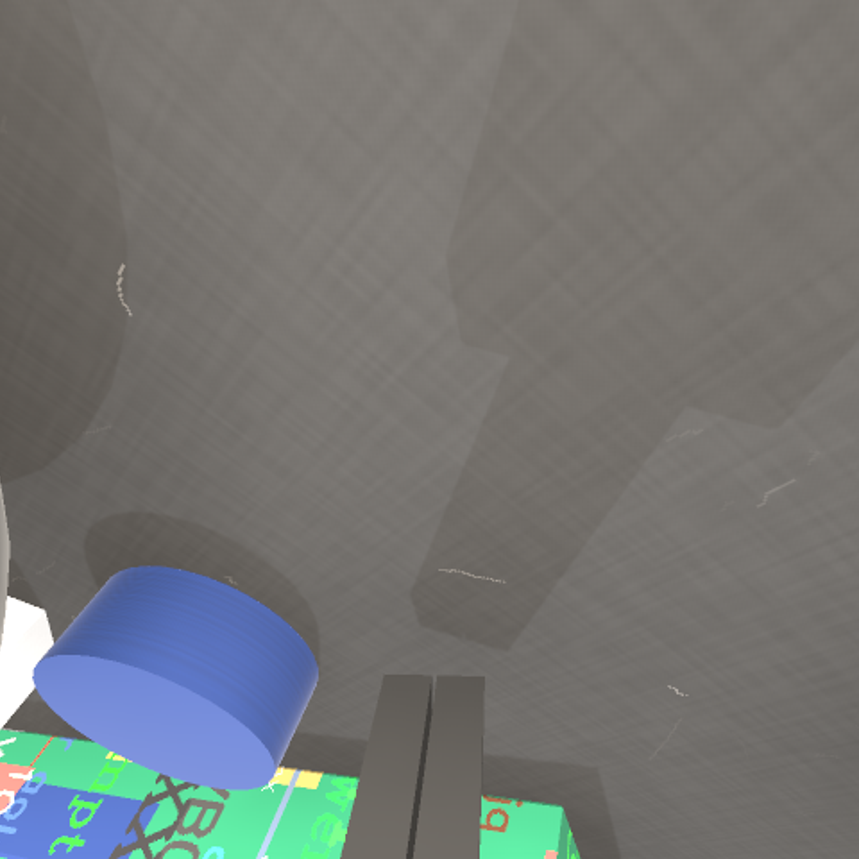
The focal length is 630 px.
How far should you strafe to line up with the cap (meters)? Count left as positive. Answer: 0.045
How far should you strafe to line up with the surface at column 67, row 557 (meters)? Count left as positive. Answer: 0.080
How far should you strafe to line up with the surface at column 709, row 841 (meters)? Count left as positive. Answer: -0.063
